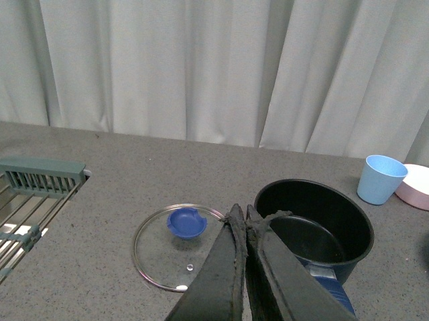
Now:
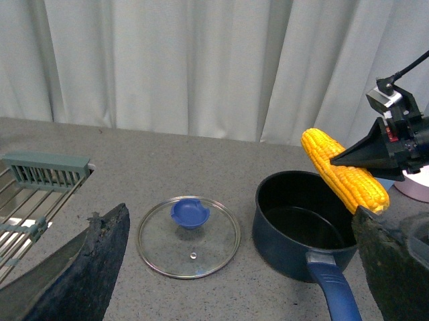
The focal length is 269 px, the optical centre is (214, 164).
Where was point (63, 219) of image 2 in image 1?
[57, 228]
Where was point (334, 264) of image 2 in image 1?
[334, 278]
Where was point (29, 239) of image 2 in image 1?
[21, 248]
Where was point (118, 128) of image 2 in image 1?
[115, 133]
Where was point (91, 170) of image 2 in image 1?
[87, 176]
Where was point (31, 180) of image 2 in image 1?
[26, 186]
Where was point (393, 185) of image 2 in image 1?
[394, 193]
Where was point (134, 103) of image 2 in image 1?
[131, 108]
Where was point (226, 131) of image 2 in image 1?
[224, 136]
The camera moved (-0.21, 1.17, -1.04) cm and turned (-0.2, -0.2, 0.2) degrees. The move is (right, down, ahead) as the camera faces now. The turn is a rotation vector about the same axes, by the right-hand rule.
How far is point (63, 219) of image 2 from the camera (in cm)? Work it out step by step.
Match in image 1: (57, 228)
Lens distortion: small
Without the rotation = (57, 228) rotated by (0.2, 0.2, -0.2) degrees = (59, 227)
Parallax in y = 227 − 219 = 8 px, too small to triangulate
Estimated depth ≈ 46.4 cm
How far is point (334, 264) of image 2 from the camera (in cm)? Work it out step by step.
Match in image 1: (334, 278)
Lens distortion: small
Without the rotation = (334, 278) rotated by (0.2, 0.2, -0.2) degrees = (335, 277)
Parallax in y = 277 − 264 = 13 px
Pixels from centre = 277 − 164 = 113 px
Depth = (focal length × move down − pixels from centre × move ahead) ÷ parallax = (269 × 1.17 − 113 × (-1.04)) ÷ 13 = (314.73 − (-117.52)) ÷ 13 = 432.25 ÷ 13 = 33.2 cm
